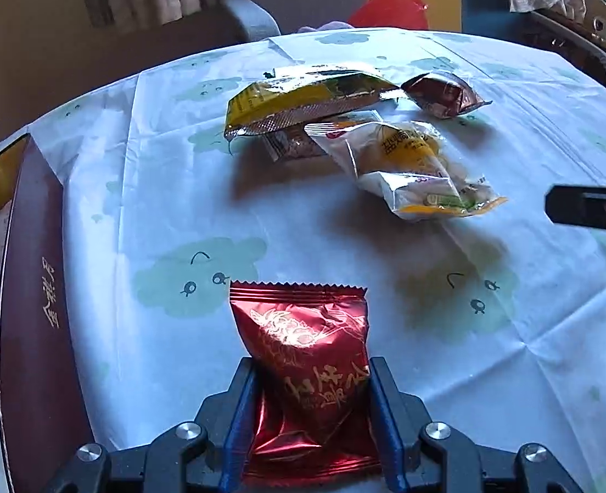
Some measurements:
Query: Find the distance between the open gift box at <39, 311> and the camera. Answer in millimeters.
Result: It's about 111 millimeters away.
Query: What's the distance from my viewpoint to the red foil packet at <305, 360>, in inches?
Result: Its depth is about 4.0 inches.
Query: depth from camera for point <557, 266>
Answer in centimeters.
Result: Maybe 14.7 centimeters.
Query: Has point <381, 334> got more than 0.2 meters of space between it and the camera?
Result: no
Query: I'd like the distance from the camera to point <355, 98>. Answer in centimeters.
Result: The camera is 19.7 centimeters from point <355, 98>.
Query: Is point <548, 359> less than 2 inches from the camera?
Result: no
